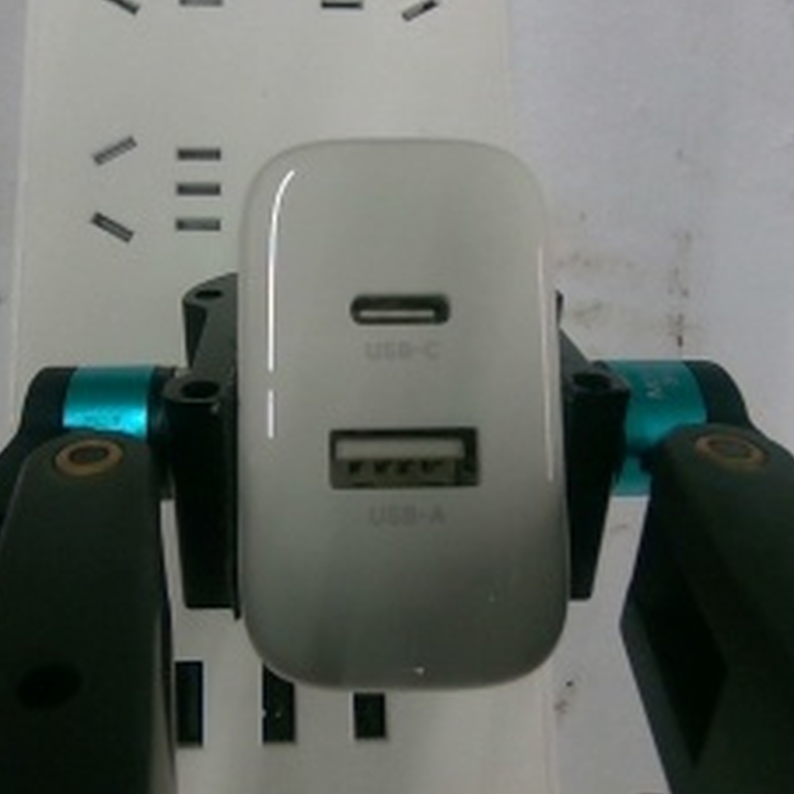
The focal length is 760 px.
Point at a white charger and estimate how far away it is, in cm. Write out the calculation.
Position in the image: (400, 407)
Opposite edges: (402, 141), (402, 687)
Size in the image = 687 − 141 = 546 px
Actual size ≈ 5.9 cm
Depth = focal length × actual size ÷ size in the image = 760 × 5.9 ÷ 546 = 8.2 cm
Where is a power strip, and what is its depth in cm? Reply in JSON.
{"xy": [215, 61], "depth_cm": 13.3}
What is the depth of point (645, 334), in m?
0.161
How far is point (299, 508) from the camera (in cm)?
8.1
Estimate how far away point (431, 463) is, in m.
0.081
